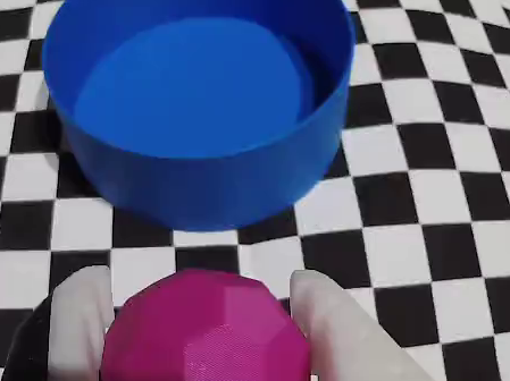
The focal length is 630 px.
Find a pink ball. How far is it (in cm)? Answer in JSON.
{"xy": [206, 364], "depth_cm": 8.7}
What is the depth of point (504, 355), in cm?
17.5
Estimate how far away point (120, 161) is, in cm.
17.2
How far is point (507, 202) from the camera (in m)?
0.20
